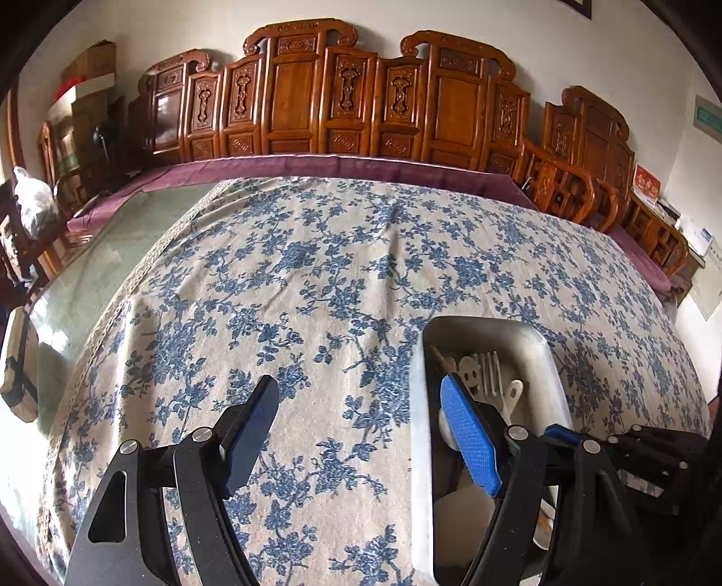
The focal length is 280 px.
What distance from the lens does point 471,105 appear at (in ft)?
3.079

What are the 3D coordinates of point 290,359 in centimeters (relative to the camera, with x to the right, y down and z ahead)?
(-6.5, 6.1, 24.5)

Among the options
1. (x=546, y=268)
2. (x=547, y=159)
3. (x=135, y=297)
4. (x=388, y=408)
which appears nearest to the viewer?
(x=388, y=408)

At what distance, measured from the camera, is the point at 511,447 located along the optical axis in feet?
0.235

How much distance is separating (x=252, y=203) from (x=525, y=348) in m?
0.479

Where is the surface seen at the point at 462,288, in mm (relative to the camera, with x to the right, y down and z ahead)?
(128, -6, 333)

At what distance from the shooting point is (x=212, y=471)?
0.065 metres

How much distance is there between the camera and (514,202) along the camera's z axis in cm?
86.3

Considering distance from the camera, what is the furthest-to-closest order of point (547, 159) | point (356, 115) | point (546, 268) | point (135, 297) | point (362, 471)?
point (356, 115) → point (547, 159) → point (546, 268) → point (135, 297) → point (362, 471)

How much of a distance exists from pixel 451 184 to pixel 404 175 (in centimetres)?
17.2

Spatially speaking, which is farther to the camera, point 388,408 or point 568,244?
point 568,244

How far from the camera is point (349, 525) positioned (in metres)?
0.145

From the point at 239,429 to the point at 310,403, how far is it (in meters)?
0.142

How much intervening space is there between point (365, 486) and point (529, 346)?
0.188m

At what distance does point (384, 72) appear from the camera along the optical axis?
903 mm

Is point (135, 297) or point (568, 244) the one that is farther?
point (568, 244)

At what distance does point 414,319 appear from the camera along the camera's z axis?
0.952 feet

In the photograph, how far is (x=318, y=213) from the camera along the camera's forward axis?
17.47 inches

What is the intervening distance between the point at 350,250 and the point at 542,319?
273mm

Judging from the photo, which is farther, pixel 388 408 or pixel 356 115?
pixel 356 115

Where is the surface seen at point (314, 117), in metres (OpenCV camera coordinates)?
(-0.197, -0.759, 1.017)

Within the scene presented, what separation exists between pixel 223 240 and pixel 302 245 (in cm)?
12.9

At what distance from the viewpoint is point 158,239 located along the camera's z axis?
0.383 metres
